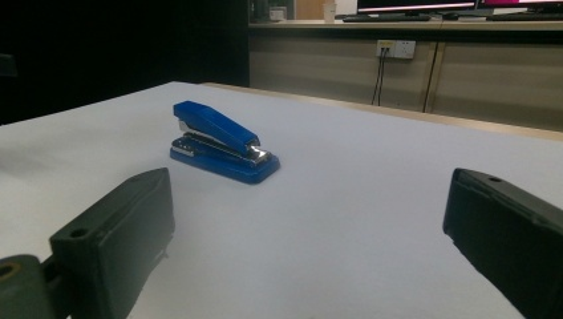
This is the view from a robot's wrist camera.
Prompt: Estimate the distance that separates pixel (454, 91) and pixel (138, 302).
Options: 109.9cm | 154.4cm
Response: 154.4cm

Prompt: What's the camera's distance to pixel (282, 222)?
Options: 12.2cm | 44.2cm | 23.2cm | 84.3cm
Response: 23.2cm

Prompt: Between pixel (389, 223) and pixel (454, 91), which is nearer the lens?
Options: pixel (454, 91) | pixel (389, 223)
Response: pixel (389, 223)

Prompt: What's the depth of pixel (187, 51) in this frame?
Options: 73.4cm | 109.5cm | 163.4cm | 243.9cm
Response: 109.5cm

